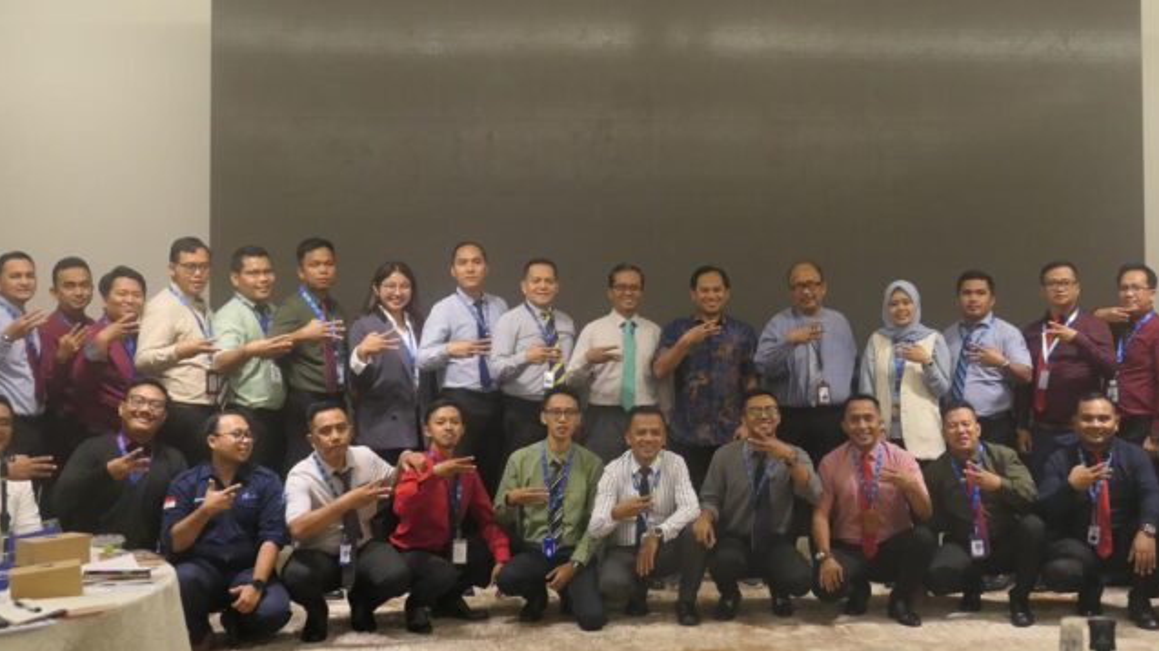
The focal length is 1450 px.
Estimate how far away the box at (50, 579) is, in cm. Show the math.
Endpoints: (8, 585), (83, 578)
Physical size ≈ 19.0 cm
Size in pixels = √((83 - 8)² + (585 - 578)²) = 75 px
Depth = focal length · physical size / size in pixels = 1450 · 19.0 / 75 = 367.3 cm
